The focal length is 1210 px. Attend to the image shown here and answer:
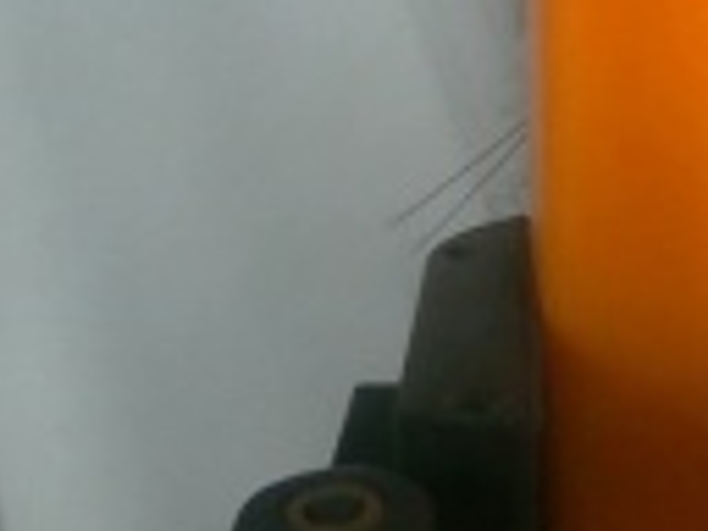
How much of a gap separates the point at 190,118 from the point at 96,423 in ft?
0.153

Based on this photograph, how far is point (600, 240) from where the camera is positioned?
8.5 centimetres

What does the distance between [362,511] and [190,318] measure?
0.111 m

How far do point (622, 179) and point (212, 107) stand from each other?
11.0cm

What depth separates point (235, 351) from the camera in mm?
178

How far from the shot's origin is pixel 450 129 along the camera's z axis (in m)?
0.172

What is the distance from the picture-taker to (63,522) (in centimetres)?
18.3

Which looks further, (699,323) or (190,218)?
(190,218)

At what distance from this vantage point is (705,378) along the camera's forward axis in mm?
84

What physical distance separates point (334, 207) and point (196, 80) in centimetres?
3.0

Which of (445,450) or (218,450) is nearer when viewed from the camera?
(445,450)

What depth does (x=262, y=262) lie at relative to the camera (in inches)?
7.03

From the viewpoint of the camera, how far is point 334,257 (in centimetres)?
17.5

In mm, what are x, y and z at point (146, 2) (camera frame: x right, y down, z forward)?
(-31, -40, 190)

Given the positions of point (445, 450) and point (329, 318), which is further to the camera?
point (329, 318)

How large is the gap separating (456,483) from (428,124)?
0.104 m

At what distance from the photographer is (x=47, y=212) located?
191mm

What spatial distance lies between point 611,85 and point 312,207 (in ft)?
0.322

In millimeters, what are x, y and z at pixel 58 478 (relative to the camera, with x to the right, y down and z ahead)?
(-42, 31, 185)

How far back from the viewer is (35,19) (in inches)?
7.69

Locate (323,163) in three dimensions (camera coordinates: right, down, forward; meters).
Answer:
(-0.004, -0.015, 0.178)
